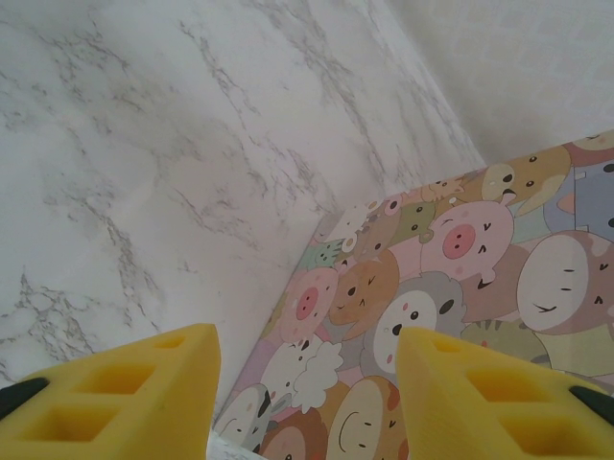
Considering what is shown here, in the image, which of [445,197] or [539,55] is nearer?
[445,197]

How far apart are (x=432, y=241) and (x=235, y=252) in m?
0.152

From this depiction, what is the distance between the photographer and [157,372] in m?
0.067

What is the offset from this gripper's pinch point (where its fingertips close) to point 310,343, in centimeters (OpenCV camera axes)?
(0.2, 4.9, 16.1)

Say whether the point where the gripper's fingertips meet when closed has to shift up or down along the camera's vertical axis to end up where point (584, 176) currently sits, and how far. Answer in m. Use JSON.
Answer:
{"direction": "up", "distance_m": 0.057}

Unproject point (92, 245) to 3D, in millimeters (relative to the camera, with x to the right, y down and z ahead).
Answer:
(-136, 11, 237)

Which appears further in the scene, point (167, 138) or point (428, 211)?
point (167, 138)

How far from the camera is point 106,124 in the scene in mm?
256

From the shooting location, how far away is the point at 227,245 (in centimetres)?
30.0

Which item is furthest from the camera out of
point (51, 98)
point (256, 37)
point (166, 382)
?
point (256, 37)

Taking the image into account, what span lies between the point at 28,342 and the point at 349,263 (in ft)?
0.688

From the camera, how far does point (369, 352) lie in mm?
214

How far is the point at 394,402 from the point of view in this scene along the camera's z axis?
18.2 cm

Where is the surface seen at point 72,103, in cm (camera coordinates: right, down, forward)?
(-15.4, -8.3, 24.5)

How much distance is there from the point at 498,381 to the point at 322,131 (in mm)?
354

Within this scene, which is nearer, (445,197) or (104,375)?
(104,375)

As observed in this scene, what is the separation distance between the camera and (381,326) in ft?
0.723

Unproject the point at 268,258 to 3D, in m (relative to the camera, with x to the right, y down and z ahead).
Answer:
(-0.032, 0.025, 0.323)

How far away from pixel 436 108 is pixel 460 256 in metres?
0.428

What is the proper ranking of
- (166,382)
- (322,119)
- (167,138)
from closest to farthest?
(166,382) → (167,138) → (322,119)

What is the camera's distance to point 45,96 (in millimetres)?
235

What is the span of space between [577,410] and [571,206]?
165 millimetres

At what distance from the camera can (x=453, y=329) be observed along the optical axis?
186 millimetres

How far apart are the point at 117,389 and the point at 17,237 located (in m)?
0.192

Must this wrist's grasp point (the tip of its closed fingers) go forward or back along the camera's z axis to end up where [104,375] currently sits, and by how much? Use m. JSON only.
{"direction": "back", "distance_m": 0.026}

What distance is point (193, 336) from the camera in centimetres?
8.2

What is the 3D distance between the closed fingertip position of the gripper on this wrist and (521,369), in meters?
0.047
